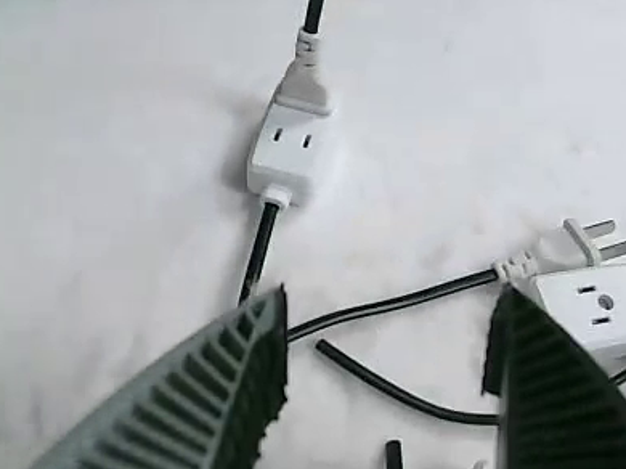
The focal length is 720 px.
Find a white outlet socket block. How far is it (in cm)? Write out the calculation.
Position in the image: (294, 150)
Endpoints: (284, 192), (304, 111)
Size in pixels = sqrt((304 - 284)^2 + (192 - 111)^2) = 83 px
Actual size ≈ 3.4 cm
Depth = focal length * actual size / size in pixels = 720 * 3.4 / 83 = 29.5 cm
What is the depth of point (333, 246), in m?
0.276
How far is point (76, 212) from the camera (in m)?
0.278
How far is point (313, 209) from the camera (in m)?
0.285
